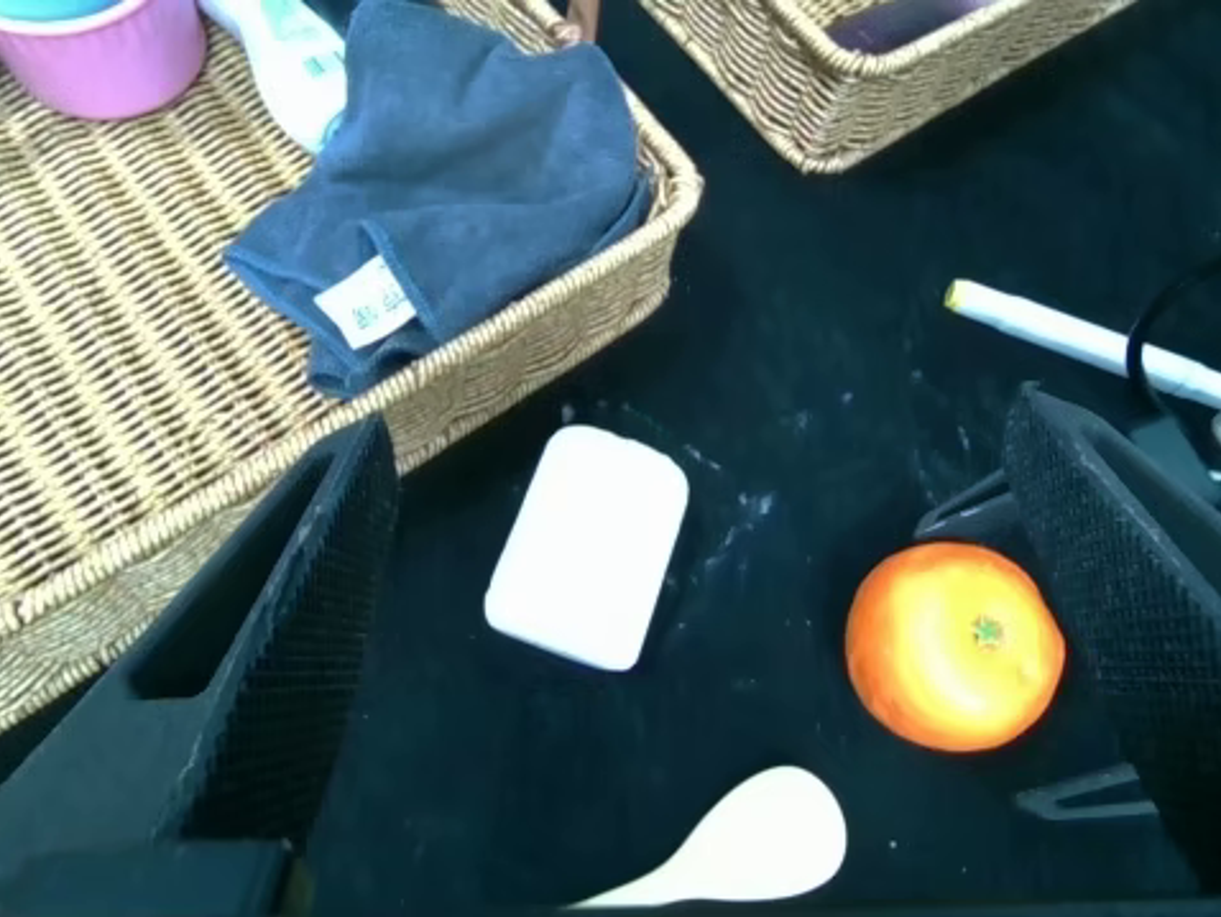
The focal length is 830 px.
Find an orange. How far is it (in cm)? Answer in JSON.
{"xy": [954, 647], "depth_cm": 28.0}
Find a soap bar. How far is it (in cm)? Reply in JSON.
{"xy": [588, 547], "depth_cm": 30.6}
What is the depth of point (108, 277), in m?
0.337
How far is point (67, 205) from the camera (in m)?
0.346
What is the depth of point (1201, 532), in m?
0.086
